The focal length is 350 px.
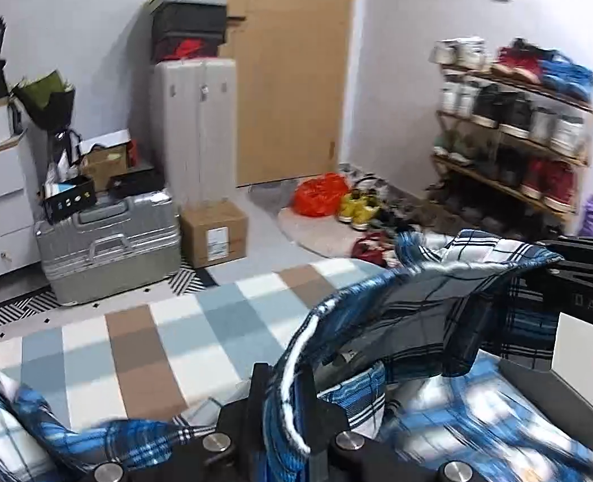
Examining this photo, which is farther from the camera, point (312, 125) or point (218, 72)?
point (312, 125)

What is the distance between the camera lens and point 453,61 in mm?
1019

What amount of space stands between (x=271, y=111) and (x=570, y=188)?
1.413 metres

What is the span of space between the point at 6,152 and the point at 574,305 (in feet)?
4.301

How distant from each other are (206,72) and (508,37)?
109.3 cm

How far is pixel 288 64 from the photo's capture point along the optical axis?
5.346 feet

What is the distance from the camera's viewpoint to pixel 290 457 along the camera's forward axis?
73 mm

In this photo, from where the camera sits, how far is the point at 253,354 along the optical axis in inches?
10.87

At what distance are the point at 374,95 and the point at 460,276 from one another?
1717mm

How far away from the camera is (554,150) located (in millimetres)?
799

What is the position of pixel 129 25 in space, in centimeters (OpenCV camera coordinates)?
(-68.0, -94.7, 113.7)

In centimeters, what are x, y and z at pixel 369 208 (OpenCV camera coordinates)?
(29.1, -13.4, 136.1)

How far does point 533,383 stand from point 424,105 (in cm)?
140.0

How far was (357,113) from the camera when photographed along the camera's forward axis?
176.6 cm

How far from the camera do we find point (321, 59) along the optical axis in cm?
169.6

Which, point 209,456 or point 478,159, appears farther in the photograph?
point 478,159

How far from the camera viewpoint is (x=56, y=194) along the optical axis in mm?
781

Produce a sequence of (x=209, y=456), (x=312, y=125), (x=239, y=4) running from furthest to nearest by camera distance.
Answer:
(x=312, y=125), (x=239, y=4), (x=209, y=456)

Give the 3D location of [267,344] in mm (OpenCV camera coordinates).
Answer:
(-25, 88, 287)

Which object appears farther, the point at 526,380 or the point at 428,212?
the point at 428,212

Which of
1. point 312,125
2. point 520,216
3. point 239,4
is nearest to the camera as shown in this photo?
point 520,216

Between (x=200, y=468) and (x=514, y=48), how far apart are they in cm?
127.1

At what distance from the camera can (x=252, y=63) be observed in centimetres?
153.5
